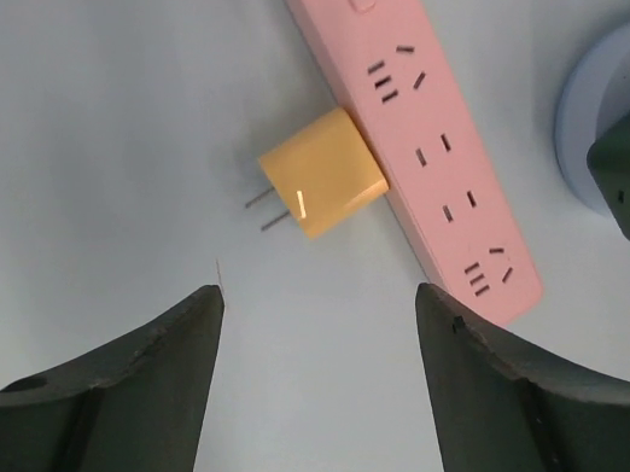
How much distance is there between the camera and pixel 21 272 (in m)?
0.211

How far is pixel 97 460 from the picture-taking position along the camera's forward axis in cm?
7.0

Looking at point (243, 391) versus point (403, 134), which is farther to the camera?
point (243, 391)

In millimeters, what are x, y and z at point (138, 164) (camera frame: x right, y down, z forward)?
(-78, -31, 209)

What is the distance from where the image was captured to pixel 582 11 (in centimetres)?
22.4

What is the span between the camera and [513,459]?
0.244ft

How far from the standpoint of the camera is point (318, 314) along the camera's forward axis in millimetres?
237

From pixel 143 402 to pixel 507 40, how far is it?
0.221 meters

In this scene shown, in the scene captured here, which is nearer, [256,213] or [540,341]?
[256,213]

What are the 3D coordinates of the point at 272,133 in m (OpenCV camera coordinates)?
(-0.019, -0.046, 0.214)

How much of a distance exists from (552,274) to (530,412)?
0.209 m

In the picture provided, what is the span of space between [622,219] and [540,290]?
47 mm

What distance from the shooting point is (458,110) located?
0.199 m

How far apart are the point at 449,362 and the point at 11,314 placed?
19.9cm

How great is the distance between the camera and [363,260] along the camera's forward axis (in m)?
0.234

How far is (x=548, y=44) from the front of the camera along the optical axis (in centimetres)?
22.5

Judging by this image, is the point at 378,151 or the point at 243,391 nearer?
the point at 378,151
